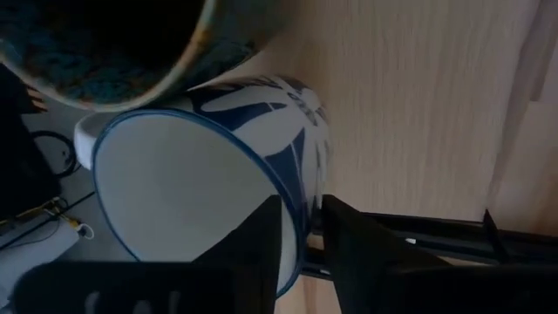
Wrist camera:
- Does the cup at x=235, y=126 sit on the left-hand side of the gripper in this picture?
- Yes.
